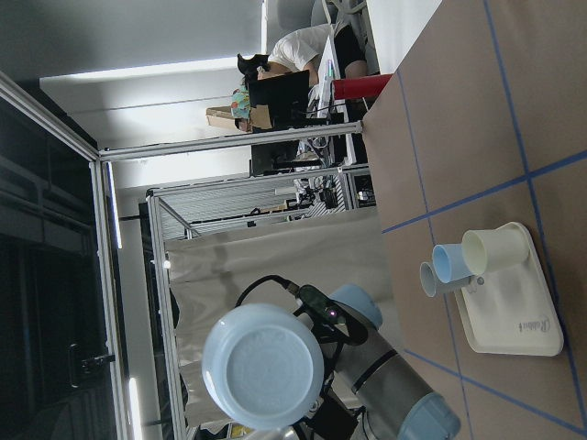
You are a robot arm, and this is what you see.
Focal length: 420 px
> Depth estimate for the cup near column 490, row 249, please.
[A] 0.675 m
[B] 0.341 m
[A]
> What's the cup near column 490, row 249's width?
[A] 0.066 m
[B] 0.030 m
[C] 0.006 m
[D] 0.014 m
[A]
